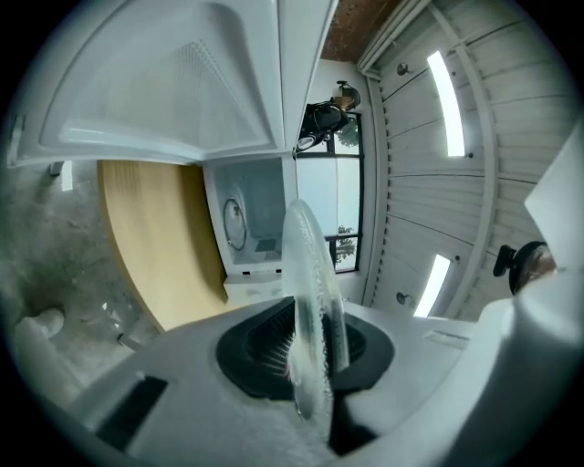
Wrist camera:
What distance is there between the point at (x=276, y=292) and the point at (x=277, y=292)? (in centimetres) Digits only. 0.5
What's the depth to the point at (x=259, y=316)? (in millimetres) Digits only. 75
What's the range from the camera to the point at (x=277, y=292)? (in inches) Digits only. 15.0
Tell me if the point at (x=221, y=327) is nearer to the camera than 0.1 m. Yes
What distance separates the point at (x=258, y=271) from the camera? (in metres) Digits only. 0.390
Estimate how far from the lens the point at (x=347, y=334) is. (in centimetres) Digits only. 6.6
